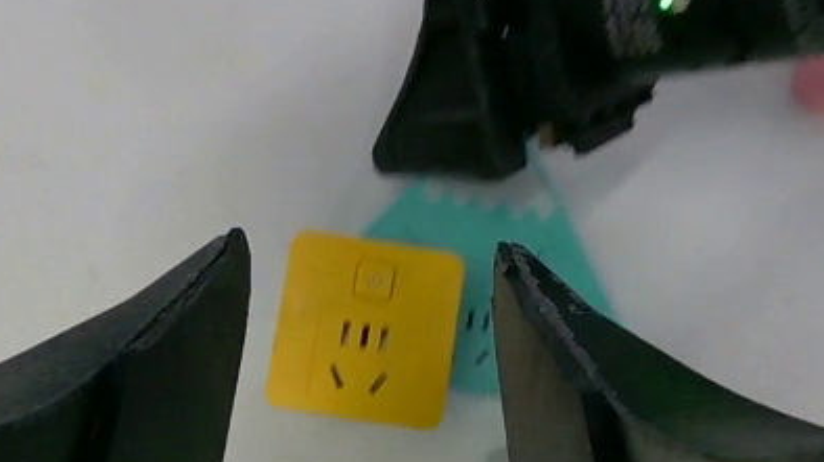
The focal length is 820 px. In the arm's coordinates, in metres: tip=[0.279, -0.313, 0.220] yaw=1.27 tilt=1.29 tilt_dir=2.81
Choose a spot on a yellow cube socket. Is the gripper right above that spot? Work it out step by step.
Yellow cube socket: pixel (367, 331)
Spot straight below the gripper: (335, 366)
Error right in the image ≈ 0.010 m
Error up in the image ≈ 0.012 m
Image right, in the arm's axes = (cos(yaw), sin(yaw)) = (cos(1.27), sin(1.27)) = (0.296, 0.955)
Image up, in the arm's axes = (-sin(yaw), cos(yaw)) = (-0.955, 0.296)
Move = error right * image right + error up * image up = 0.010 * (0.296, 0.955) + 0.012 * (-0.955, 0.296) = (-0.009, 0.013) m
Target = tip + move = (0.279, -0.313) + (-0.009, 0.013) = (0.270, -0.300) m
Length of the move = sqrt((-0.009)^2 + 0.013^2) = 0.016 m
Lined up (within 0.02 m)? 0.016 < 0.02, so yes
